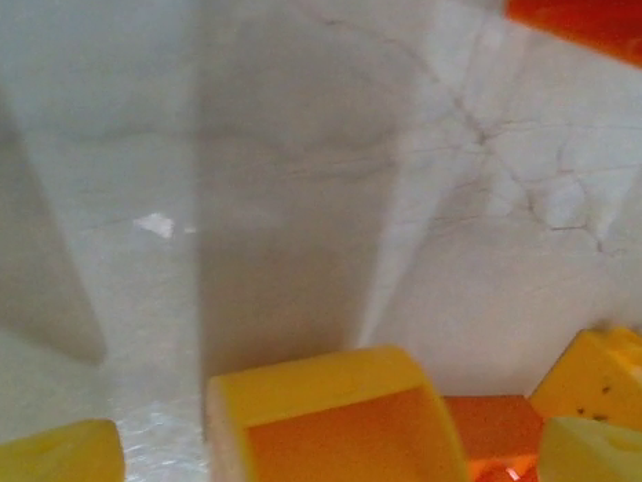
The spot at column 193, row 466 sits 11.4 centimetres from the camera.
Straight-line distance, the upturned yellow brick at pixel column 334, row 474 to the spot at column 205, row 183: 4.7 centimetres.
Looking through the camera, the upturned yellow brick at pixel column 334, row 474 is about 7.9 centimetres away.
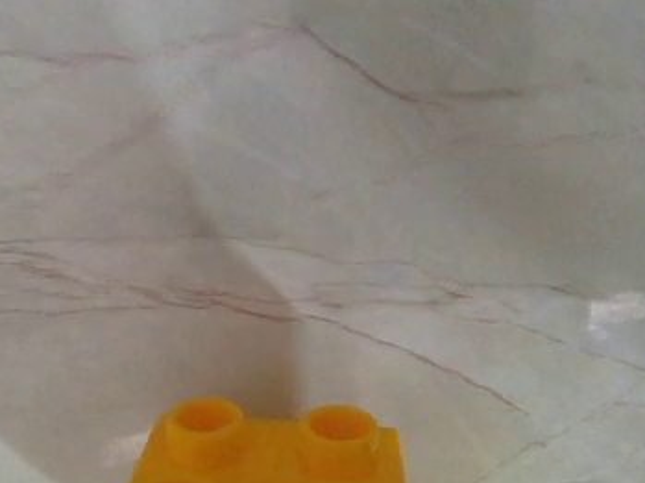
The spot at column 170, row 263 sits 9.8 centimetres from the camera.
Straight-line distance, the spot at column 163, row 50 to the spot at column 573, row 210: 5.4 centimetres.
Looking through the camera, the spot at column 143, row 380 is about 10.3 centimetres away.
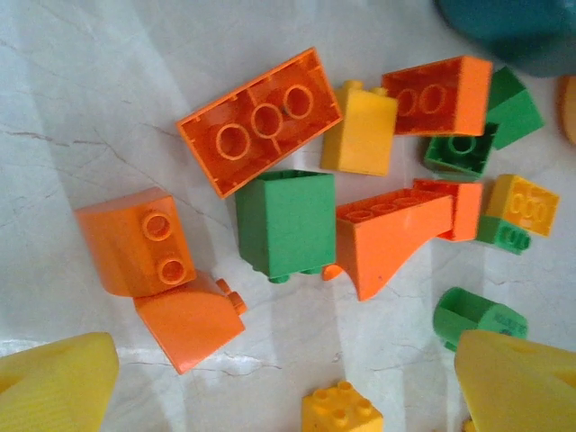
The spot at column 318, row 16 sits 16.2 centimetres from the camera.
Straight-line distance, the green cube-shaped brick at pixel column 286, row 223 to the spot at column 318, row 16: 10.0 centimetres.
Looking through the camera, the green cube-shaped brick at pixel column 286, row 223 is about 13.7 centimetres away.
